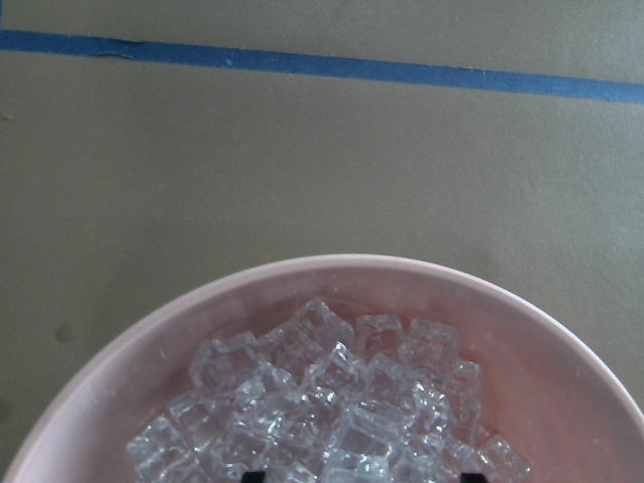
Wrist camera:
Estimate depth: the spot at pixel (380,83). 9.2 inches
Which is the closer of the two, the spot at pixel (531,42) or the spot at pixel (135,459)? the spot at pixel (135,459)
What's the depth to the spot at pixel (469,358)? 7.5 inches
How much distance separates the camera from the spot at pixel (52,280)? 8.6 inches
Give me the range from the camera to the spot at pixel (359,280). 6.0 inches
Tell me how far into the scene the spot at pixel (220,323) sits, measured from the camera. 7.0 inches
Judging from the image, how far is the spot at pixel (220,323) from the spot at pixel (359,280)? 2.4 inches
